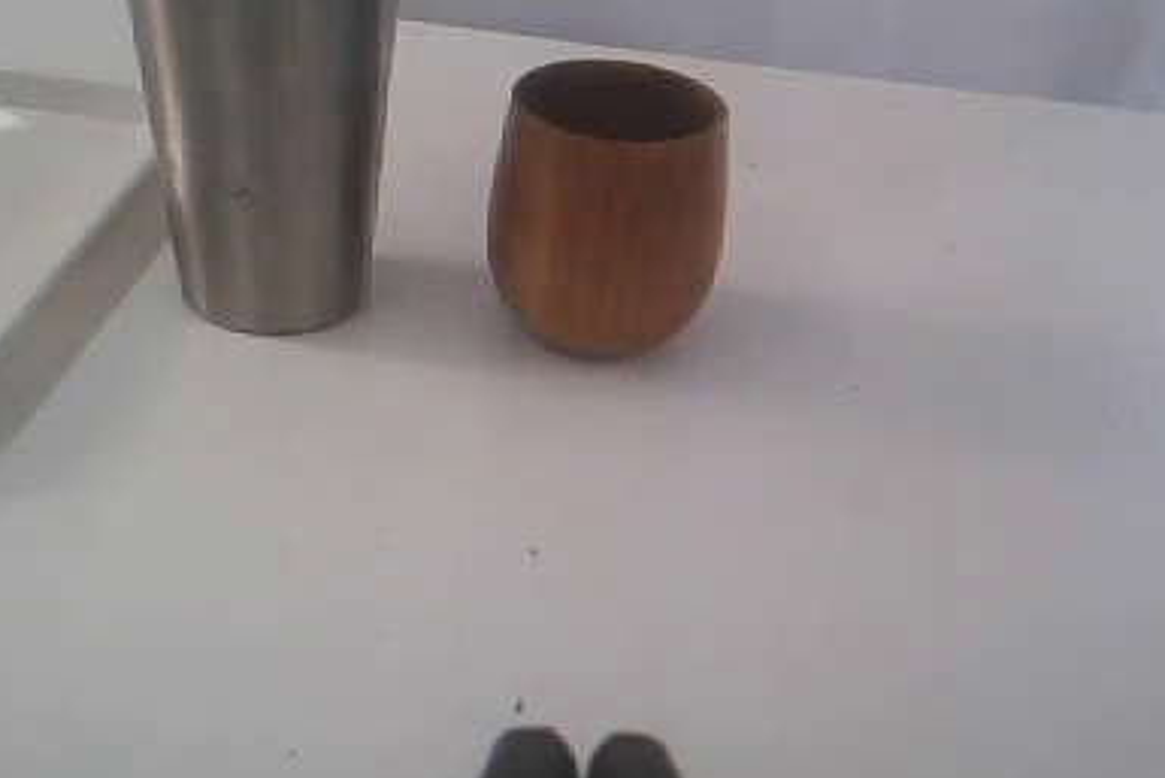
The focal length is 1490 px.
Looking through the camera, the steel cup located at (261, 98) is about 42.5 cm away.
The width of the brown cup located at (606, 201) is 7.5 cm.
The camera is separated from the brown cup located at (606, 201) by 44.6 cm.
